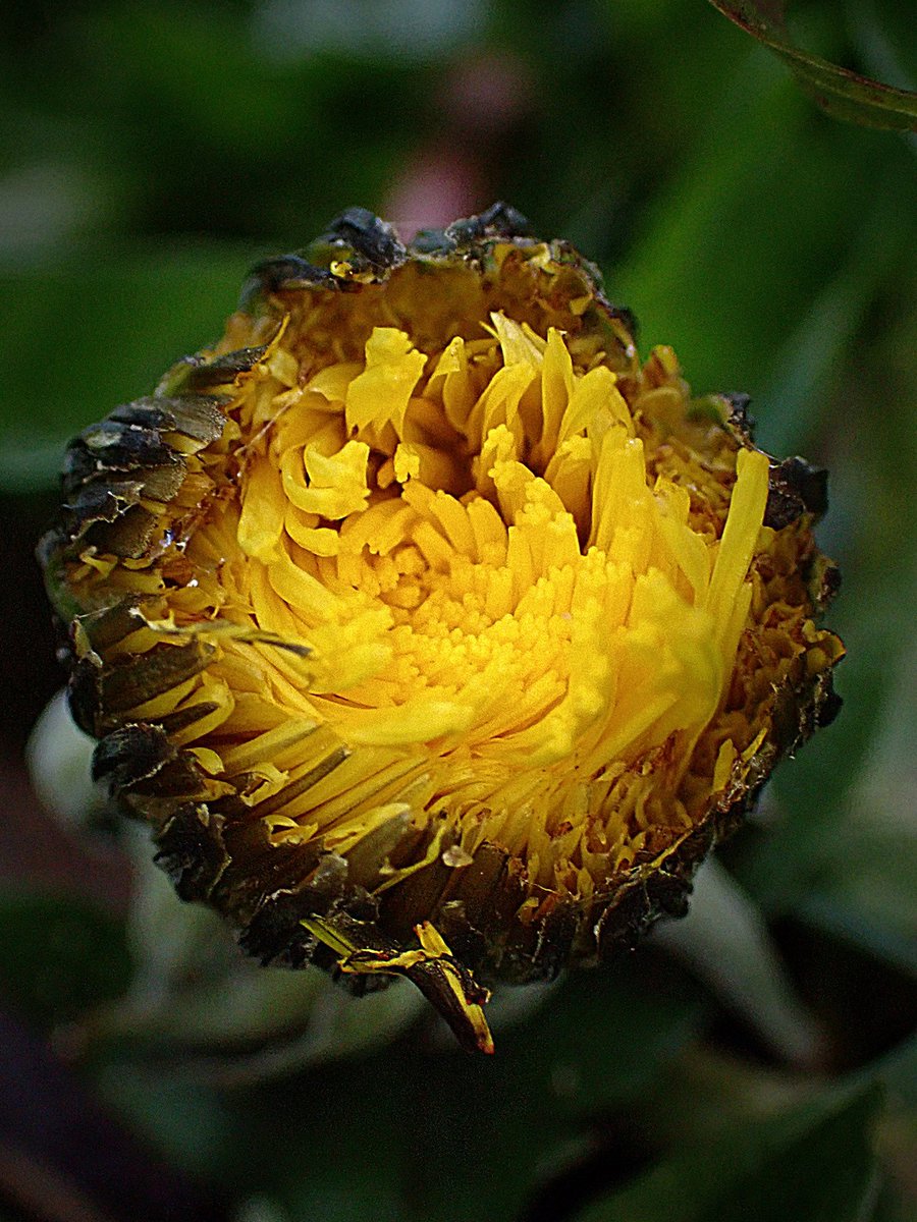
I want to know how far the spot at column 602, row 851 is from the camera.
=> 0.078 m
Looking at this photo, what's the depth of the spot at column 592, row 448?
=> 0.080 m
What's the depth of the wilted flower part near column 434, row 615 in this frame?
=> 0.083 m
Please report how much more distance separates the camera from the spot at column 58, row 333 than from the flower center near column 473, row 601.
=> 0.038 m
